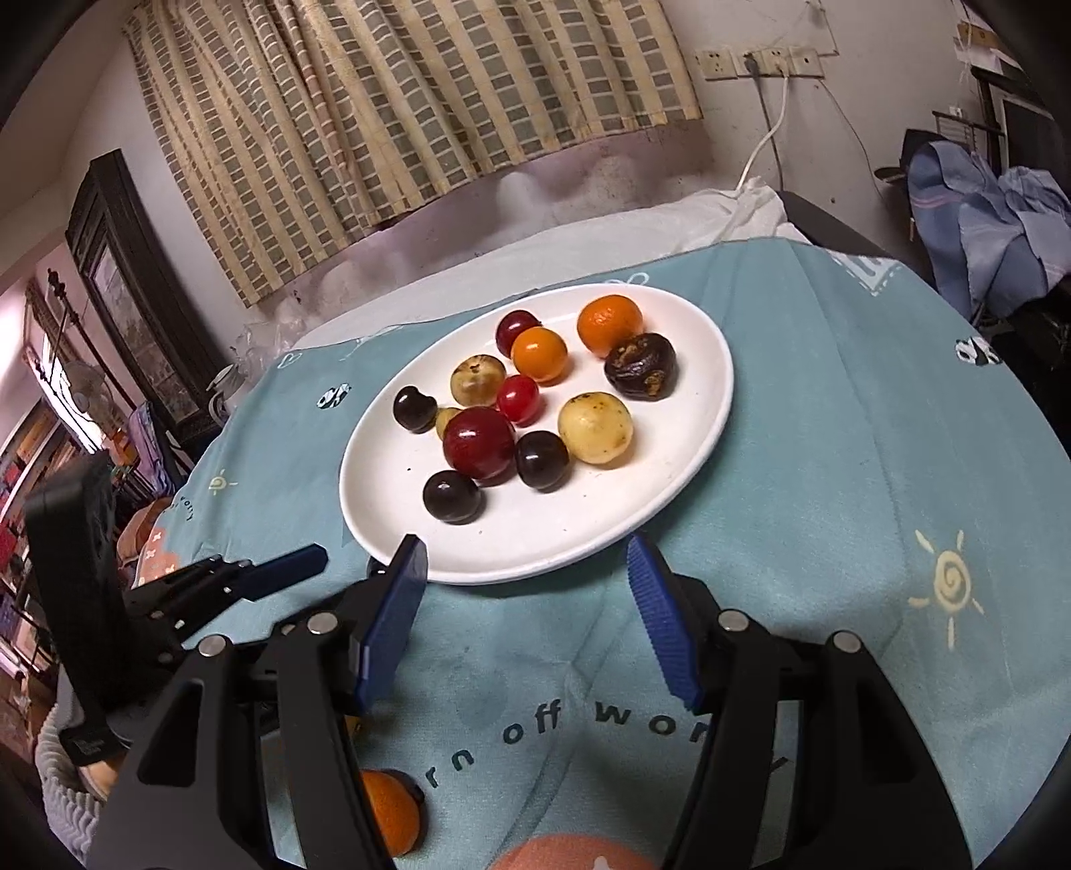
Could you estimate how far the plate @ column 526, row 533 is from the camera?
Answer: 20.4 cm.
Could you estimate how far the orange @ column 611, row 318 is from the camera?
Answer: 25.9 cm.
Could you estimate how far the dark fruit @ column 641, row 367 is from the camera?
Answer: 22.8 cm.
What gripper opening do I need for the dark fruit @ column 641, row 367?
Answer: I'd estimate 4.3 cm.
